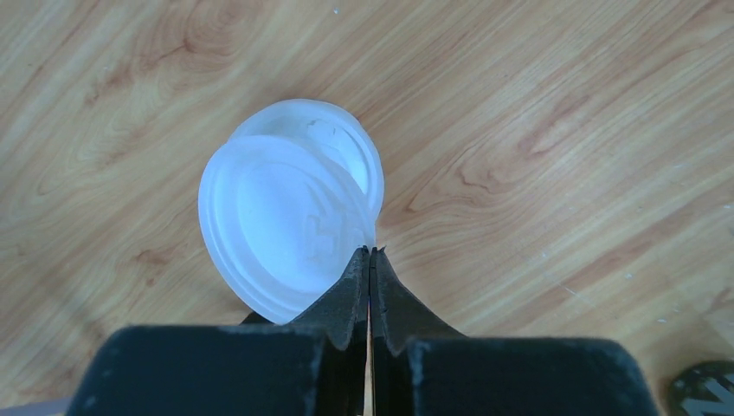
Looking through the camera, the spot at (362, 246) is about 0.151 metres away.
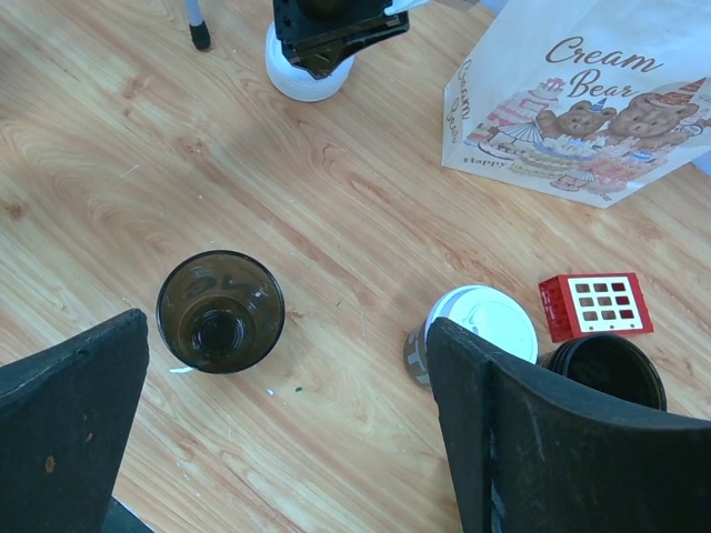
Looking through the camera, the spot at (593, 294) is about 0.502 metres away.
